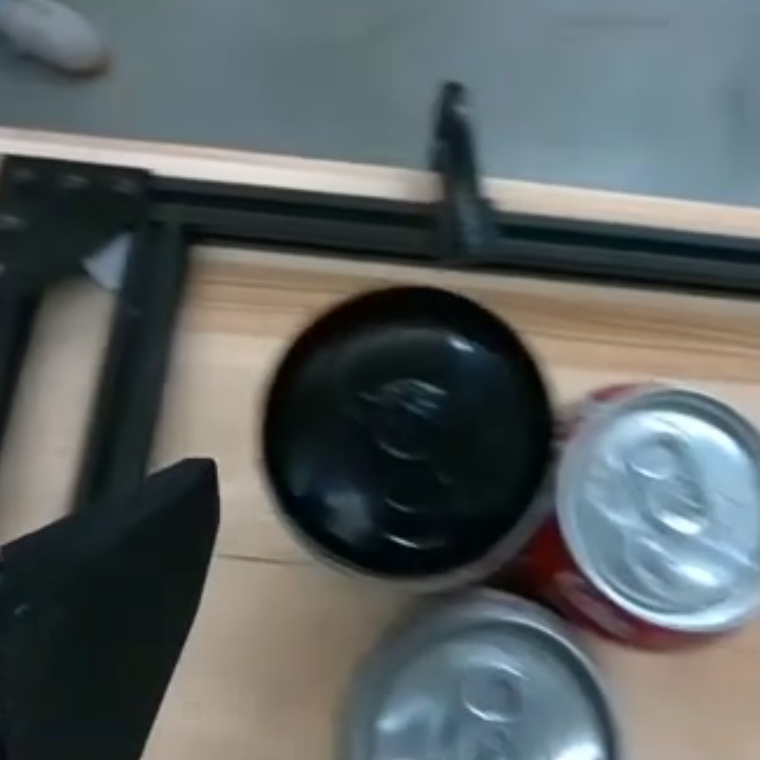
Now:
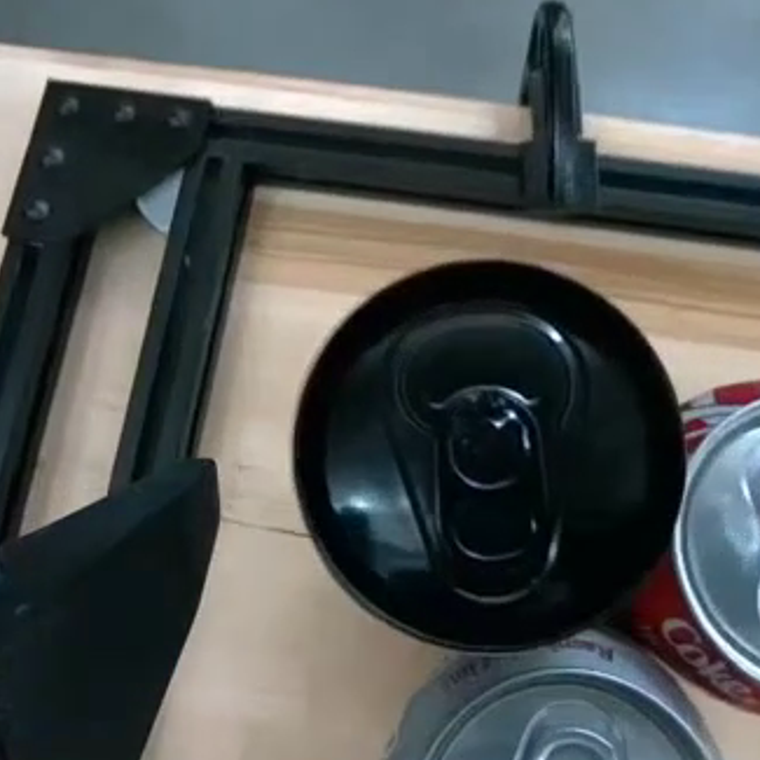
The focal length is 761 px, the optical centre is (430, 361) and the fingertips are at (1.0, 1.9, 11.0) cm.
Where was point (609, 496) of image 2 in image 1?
[507, 465]
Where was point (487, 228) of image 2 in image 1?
[401, 276]
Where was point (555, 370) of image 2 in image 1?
[461, 370]
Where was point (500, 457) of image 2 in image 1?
[420, 434]
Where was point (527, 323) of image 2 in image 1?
[439, 335]
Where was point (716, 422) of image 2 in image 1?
[594, 414]
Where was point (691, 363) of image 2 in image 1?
[580, 382]
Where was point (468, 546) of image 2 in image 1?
[397, 501]
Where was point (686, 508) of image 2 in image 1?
[566, 478]
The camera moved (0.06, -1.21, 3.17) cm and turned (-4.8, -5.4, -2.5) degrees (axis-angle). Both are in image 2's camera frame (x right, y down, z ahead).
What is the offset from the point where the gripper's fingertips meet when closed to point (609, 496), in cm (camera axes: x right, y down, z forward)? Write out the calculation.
Same point in image 1: (507, 465)
Lens distortion: small
Corrected for the turn = (507, 465) rotated by (4.8, 5.4, 2.5) degrees = (576, 406)
Parallax in y = 406 - 496 = -90 px
Pixels from centre = 406 - 361 = 45 px
Depth = (focal length × move down - pixels from centre × move ahead) / parallax = (761 × (-1.21) - 45 × 3.17) / (-90) = (-920.81 - 142.65) / (-90) = -1063.46 / (-90) = 11.8 cm
Right of the camera = (x - centre x) × depth / focal length = (609 - 430) × 11.8 / 761 = 2.8 cm
Down from the camera = (y - centre y) × depth / focal length = (496 - 361) × 11.8 / 761 = 2.1 cm
From the fingertips = (right, down, depth) - fingertips = (2.8, 2.1, 11.8) - (1.0, 1.9, 11.0) = (1.8, 0.2, 0.8) cm
Between the fingers? maybe
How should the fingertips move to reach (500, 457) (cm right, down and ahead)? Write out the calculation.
Same point in image 1: (420, 434)
Lens distortion: small
Corrected for the turn = (420, 434) rotated by (4.8, 5.4, 2.5) degrees = (490, 371)
Parallax in y = 371 - 457 = -86 px
Pixels from centre = 371 - 361 = 10 px
Depth = (focal length × move down - pixels from centre × move ahead) / parallax = (761 × (-1.21) - 10 × 3.17) / (-86) = (-920.81 - 31.7) / (-86) = -952.51 / (-86) = 11.1 cm
Right of the camera = (x - centre x) × depth / focal length = (500 - 430) × 11.1 / 761 = 1.0 cm
Down from the camera = (y - centre y) × depth / focal length = (457 - 361) × 11.1 / 761 = 1.4 cm
From the fingertips = (right, down, depth) - fingertips = (1.0, 1.4, 11.1) - (1.0, 1.9, 11.0) = (0.0, -0.5, 0.1) cm
Between the fingers? yes
